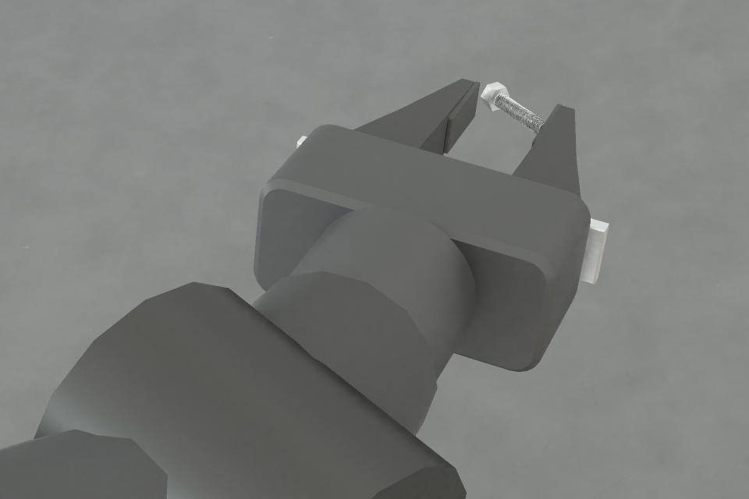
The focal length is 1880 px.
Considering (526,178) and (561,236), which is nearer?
(561,236)

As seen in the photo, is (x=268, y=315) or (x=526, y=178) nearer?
(x=268, y=315)

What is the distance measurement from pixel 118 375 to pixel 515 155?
62.94 inches

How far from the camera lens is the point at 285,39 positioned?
86.95 inches

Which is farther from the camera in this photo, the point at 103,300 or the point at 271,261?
the point at 103,300

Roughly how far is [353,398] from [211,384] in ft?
0.132

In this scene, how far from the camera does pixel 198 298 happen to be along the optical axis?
0.525m

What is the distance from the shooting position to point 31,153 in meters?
2.113

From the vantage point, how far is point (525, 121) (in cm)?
72.2

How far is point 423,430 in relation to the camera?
1.862 meters

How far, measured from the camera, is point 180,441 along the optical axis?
49.2 centimetres

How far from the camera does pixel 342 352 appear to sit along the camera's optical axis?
0.536 m

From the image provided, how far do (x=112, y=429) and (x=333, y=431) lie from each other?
6.0 centimetres

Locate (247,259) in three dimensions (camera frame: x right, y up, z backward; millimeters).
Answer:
(-136, -10, -2006)

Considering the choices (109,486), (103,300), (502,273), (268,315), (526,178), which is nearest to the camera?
(109,486)

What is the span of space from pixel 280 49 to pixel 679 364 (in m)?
0.624

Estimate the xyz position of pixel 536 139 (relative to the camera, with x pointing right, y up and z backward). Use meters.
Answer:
(0.060, 0.041, -0.696)

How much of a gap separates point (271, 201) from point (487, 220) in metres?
0.072

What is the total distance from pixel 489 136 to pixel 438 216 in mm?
1496

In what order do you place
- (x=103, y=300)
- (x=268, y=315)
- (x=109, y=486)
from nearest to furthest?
(x=109, y=486) < (x=268, y=315) < (x=103, y=300)

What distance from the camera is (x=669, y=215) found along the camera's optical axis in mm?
2019

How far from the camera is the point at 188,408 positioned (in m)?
0.495

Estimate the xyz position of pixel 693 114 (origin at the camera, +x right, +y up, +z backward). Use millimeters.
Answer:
(358, 152, -2108)
